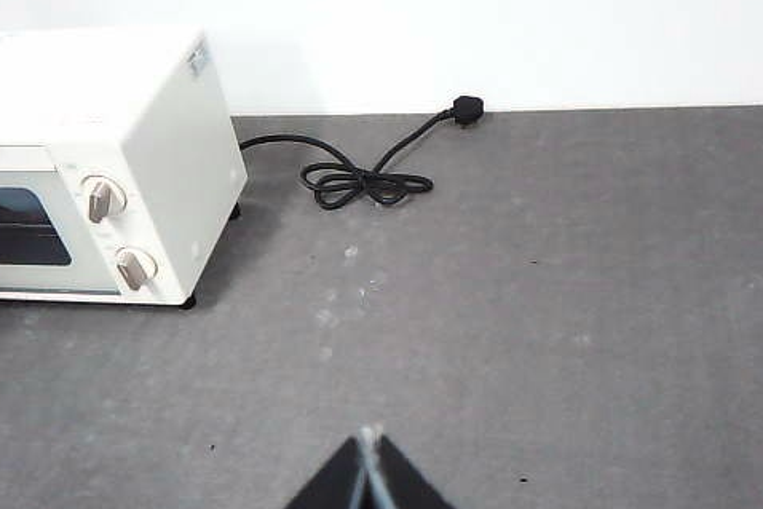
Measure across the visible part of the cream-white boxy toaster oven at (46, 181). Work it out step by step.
Real span ≈ 25.7 cm
Edge pixels: (46, 31), (46, 299)
Span in pixels = 299 - 31 = 268 px
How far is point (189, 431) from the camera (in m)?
0.596
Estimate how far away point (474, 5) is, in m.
0.806
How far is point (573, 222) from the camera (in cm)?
72.8
